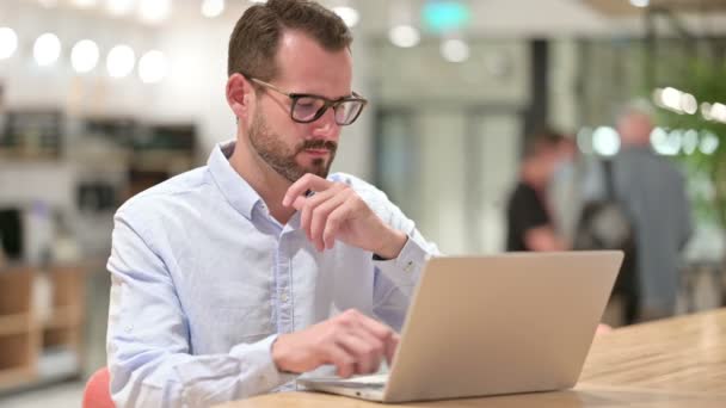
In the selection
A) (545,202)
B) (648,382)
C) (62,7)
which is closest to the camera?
(648,382)

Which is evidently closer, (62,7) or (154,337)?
(154,337)

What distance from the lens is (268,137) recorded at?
205cm

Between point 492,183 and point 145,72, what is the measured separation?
4.45 meters

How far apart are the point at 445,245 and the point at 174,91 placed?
11.4ft

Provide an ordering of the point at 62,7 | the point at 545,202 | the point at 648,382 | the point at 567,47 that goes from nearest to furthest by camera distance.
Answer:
the point at 648,382 < the point at 545,202 < the point at 62,7 < the point at 567,47

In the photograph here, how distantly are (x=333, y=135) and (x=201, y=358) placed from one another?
51 centimetres

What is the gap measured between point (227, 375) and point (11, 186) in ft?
26.5

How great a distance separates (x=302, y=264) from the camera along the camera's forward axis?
6.73 ft

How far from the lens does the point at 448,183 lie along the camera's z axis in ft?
43.6

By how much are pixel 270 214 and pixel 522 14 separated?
11020mm

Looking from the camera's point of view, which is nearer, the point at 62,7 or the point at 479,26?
the point at 62,7

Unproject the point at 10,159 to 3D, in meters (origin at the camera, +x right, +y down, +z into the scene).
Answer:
(-2.72, -0.35, 9.17)

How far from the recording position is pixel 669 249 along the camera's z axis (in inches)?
293

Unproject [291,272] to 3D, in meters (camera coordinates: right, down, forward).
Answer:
(-0.12, 0.12, 2.04)

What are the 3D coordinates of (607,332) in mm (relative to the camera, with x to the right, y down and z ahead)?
(492, 259, 2398)

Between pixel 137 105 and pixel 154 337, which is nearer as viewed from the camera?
pixel 154 337

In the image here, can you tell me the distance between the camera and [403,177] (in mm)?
13531

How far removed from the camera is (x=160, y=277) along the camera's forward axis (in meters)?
1.88

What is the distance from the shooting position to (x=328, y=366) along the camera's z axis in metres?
2.01

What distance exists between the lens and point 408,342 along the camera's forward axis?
1.41 m

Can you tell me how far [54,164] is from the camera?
952cm

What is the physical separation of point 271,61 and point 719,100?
619 centimetres
